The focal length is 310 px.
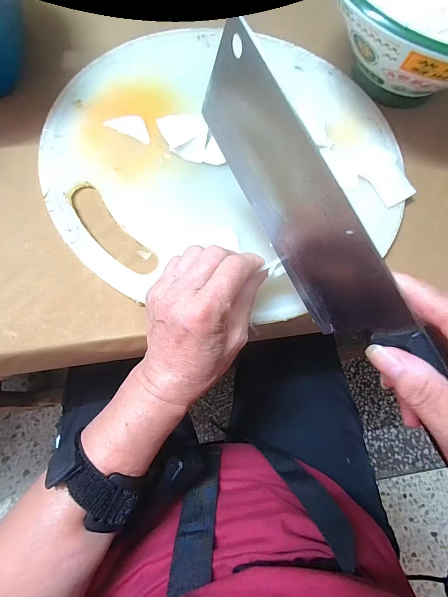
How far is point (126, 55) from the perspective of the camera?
1.074 ft

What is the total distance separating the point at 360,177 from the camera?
304 mm

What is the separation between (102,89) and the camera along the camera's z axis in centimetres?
31.2

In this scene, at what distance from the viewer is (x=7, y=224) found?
262 mm

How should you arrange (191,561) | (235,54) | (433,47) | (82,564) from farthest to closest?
(433,47) > (191,561) > (82,564) > (235,54)

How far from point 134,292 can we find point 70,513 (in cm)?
15.1

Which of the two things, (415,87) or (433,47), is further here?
(415,87)

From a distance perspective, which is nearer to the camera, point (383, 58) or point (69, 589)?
point (69, 589)

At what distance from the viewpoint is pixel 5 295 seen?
245mm

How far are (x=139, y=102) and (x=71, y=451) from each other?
0.32 meters

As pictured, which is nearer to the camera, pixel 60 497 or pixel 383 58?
pixel 60 497

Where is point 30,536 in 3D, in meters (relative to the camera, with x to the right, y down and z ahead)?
(-0.114, 0.140, 0.180)

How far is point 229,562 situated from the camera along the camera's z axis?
8.23 inches

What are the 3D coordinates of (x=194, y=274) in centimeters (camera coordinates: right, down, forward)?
(-2.0, -1.6, 20.0)

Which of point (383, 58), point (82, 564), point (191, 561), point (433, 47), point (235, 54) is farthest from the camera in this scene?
point (383, 58)

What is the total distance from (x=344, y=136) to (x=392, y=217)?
0.337 ft

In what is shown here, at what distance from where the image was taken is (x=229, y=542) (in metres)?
0.22

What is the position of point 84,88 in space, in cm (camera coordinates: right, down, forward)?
(-14.2, -21.4, 31.2)

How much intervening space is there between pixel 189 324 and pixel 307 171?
107 mm

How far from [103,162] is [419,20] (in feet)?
0.99

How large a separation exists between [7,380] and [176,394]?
0.90 metres

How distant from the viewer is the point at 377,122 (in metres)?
0.33

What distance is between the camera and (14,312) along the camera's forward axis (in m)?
0.24
